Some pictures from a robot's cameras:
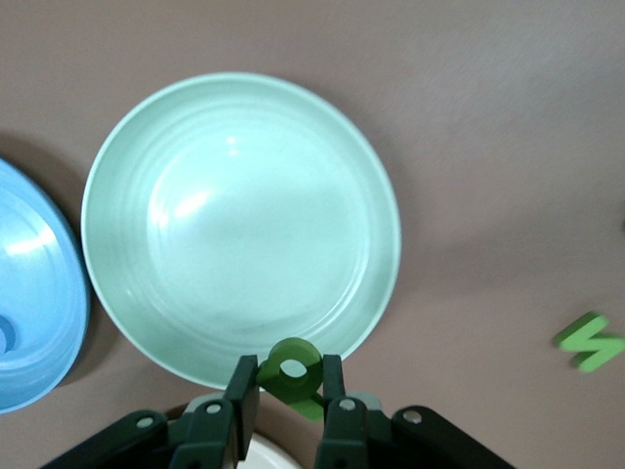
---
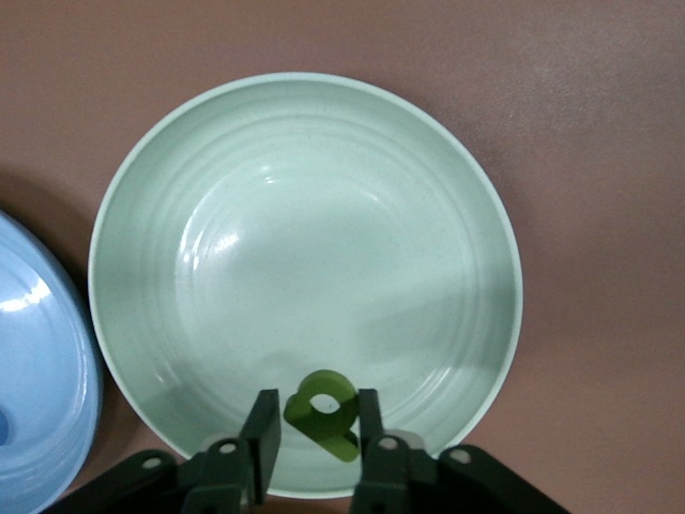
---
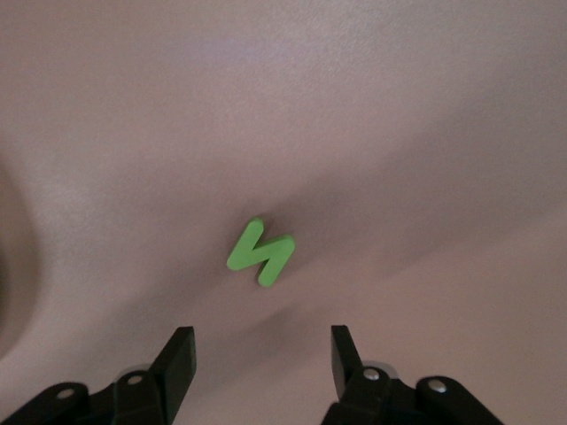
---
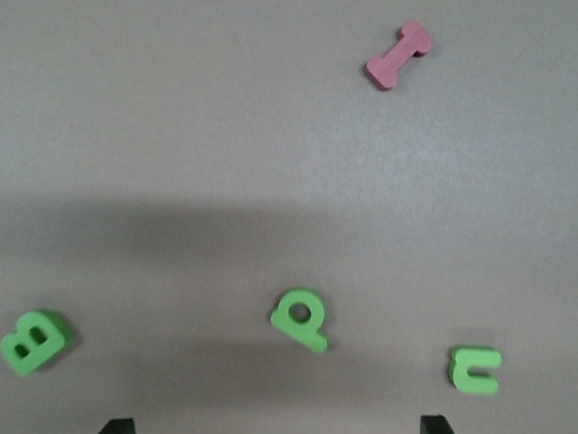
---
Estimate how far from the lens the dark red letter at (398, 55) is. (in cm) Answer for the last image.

approximately 23.3 cm

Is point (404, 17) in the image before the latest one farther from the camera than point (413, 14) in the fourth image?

no

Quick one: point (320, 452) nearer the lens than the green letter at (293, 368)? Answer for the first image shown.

yes

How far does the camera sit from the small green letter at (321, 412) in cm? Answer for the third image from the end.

approximately 14.8 cm

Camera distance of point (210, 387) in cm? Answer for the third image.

approximately 22.1 cm

